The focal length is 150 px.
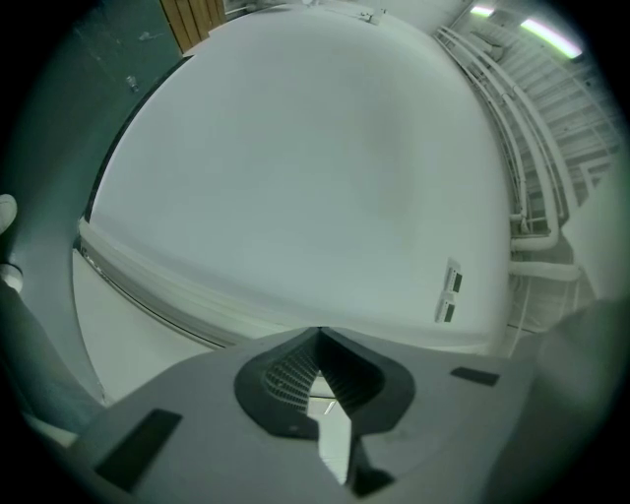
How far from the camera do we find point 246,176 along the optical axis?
1.023 feet

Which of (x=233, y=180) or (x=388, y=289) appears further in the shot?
(x=388, y=289)

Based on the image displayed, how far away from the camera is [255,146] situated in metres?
0.316

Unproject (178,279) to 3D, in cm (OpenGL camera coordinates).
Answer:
(-32.7, -5.9, -27.6)

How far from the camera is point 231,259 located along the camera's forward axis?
0.304m

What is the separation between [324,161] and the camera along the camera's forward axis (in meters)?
0.345

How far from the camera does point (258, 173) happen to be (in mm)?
317

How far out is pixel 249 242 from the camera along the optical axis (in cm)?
31.2

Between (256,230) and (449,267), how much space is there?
613mm

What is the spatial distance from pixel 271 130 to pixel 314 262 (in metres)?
0.372

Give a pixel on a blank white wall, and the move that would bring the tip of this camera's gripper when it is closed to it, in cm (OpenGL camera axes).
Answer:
[296,178], offset (-5.5, 23.5, -22.2)

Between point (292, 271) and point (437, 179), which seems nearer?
point (292, 271)

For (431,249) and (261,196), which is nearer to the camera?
(261,196)

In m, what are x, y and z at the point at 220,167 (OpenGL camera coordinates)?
(-0.239, 0.214, -0.300)

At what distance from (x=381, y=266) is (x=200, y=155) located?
1.850ft

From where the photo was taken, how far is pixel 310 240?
0.335 metres

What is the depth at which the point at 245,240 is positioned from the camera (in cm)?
31.0

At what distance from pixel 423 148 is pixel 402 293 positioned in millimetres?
534
